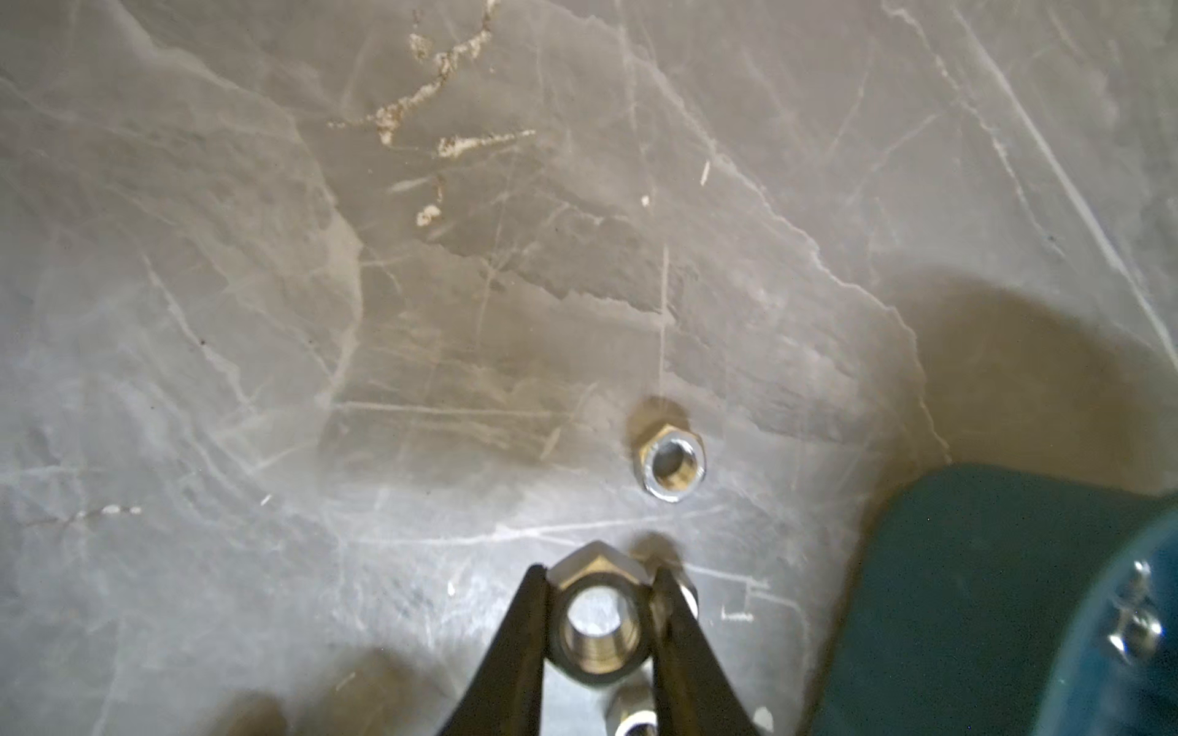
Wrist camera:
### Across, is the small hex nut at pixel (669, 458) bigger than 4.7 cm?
No

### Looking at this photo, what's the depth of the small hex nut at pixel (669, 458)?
13.9 cm

